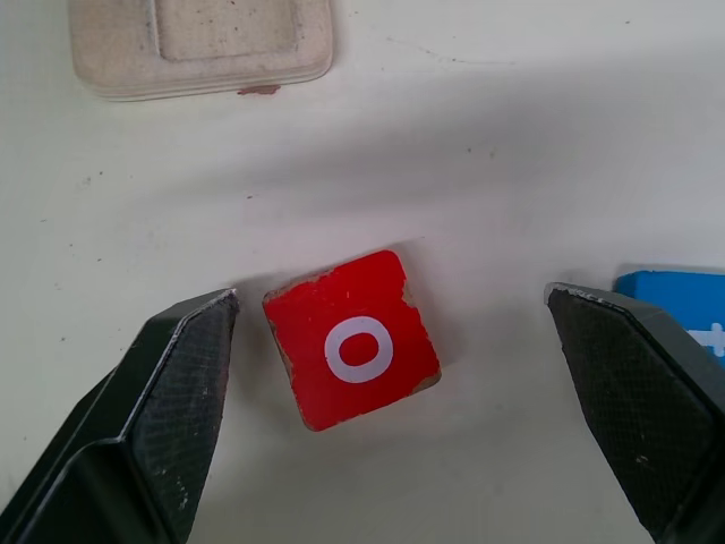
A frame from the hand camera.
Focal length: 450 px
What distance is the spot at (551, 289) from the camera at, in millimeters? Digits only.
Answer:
105
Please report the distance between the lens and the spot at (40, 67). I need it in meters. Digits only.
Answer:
0.107
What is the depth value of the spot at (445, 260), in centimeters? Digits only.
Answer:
11.0
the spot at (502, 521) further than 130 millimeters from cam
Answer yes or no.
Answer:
No
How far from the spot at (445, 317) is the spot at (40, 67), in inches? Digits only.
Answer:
4.5
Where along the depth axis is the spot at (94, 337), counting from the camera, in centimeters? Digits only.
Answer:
10.2
